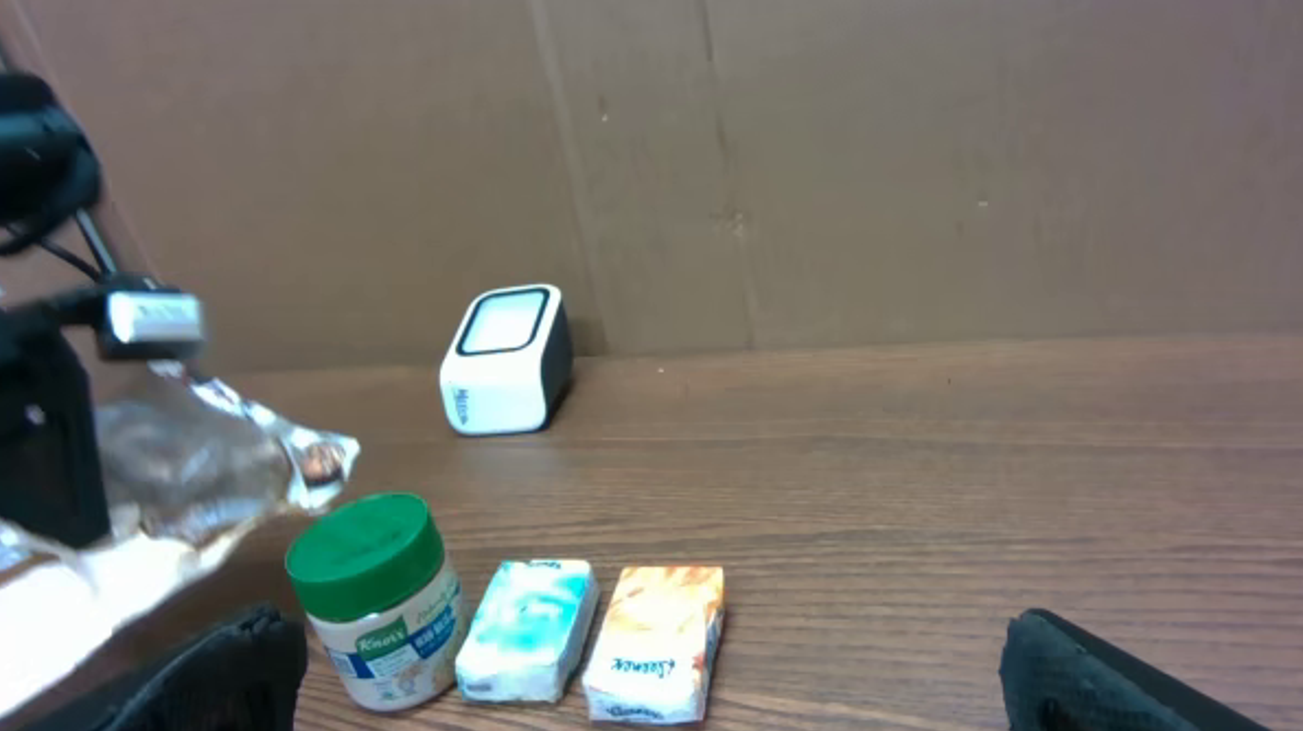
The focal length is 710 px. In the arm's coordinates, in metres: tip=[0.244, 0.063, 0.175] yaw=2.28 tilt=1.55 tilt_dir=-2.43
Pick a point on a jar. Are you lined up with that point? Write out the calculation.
Jar: at (373, 574)
Where the gripper would land if it went straight down: below the image
Error right in the image: about -0.148 m
Error up in the image: about 0.170 m
Image right, in the arm's axes = (cos(yaw), sin(yaw)) = (cos(2.28), sin(2.28)) = (-0.651, 0.759)
Image up, in the arm's axes = (-sin(yaw), cos(yaw)) = (-0.759, -0.651)
Move = error right * image right + error up * image up = -0.148 * (-0.651, 0.759) + 0.170 * (-0.759, -0.651) = (-0.033, -0.223) m
New position = tip + move = (0.244, 0.063) + (-0.033, -0.223) = (0.211, -0.160) m
Length of the move = sqrt((-0.033)^2 + (-0.223)^2) = 0.225 m
Lined up (within 0.02 m)? 0.225 >= 0.02, so no
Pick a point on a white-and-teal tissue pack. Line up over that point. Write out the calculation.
White-and-teal tissue pack: at (520, 657)
Where the gripper would land if it went straight down: below the image
Error right in the image: about -0.097 m
Error up in the image: about 0.166 m
Image right, in the arm's axes = (cos(yaw), sin(yaw)) = (cos(2.28), sin(2.28)) = (-0.651, 0.759)
Image up, in the arm's axes = (-sin(yaw), cos(yaw)) = (-0.759, -0.651)
Move = error right * image right + error up * image up = -0.097 * (-0.651, 0.759) + 0.166 * (-0.759, -0.651) = (-0.063, -0.182) m
New position = tip + move = (0.244, 0.063) + (-0.063, -0.182) = (0.181, -0.119) m
Length of the move = sqrt((-0.063)^2 + (-0.182)^2) = 0.193 m
Lined up already (within 0.02 m)? 0.193 >= 0.02, so no
